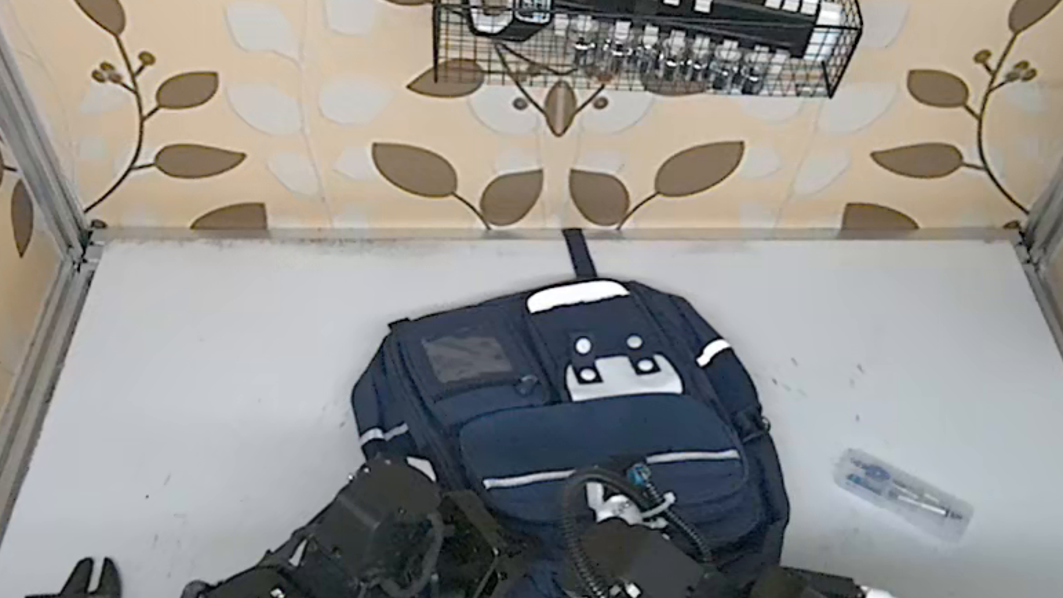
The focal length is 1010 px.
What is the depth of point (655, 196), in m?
1.23
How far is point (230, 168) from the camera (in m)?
1.20
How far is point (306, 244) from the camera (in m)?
1.23
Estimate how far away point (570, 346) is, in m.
1.00
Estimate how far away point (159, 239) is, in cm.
123.8
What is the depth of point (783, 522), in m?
0.91
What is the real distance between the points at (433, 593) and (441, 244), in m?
0.61
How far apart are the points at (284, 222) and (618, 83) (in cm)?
43.9
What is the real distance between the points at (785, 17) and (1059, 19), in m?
0.39
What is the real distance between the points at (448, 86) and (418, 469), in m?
0.59
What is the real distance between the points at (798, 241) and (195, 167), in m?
0.73
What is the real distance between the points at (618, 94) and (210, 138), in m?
0.46
